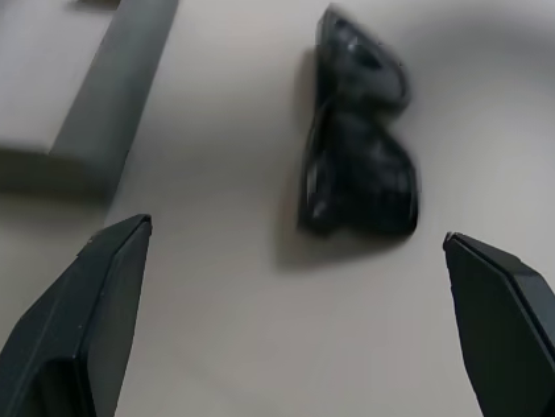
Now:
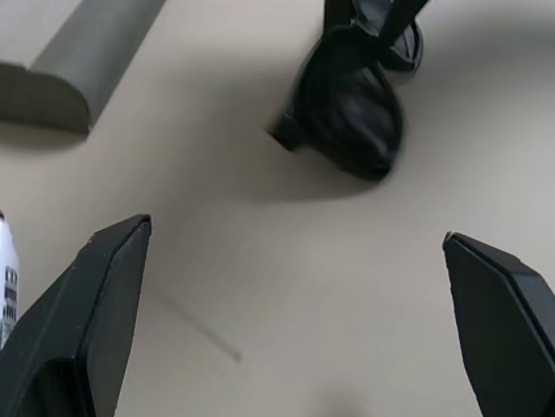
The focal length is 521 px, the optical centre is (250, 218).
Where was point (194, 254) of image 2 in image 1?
[230, 328]
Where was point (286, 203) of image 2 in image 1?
[311, 266]
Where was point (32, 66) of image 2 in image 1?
[51, 151]
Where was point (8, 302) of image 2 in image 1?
hidden
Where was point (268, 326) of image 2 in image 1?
[310, 399]
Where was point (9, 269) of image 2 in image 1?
hidden
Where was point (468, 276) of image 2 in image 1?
on the gripper
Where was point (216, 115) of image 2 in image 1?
[231, 173]
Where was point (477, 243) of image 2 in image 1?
on the gripper
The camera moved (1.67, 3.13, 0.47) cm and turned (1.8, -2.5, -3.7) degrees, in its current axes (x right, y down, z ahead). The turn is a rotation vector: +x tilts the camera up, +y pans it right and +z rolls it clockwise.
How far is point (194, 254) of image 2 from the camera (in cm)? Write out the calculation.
Match in image 1: (230, 328)
Lens distortion: small
With the camera's turn undone = (230, 328) rotated by (-1.8, 2.5, 3.7) degrees = (245, 344)
Parallax in y = 344 - 254 = 90 px
Pixels from centre = 344 - 218 = 126 px
Depth = (focal length * move down - pixels from centre * move ahead) / parallax = (521 * 3.13 - 126 * 0.47) / 90 = (1630.73 - 59.22) / 90 = 1571.51 / 90 = 17.5 cm
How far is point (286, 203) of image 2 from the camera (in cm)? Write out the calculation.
Match in image 1: (311, 266)
Lens distortion: small
With the camera's turn undone = (311, 266) rotated by (-1.8, 2.5, 3.7) degrees = (331, 288)
Parallax in y = 288 - 203 = 85 px
Pixels from centre = 288 - 218 = 70 px
Depth = (focal length * move down - pixels from centre * move ahead) / parallax = (521 * 3.13 - 70 * 0.47) / 85 = (1630.73 - 32.9) / 85 = 1597.83 / 85 = 18.8 cm
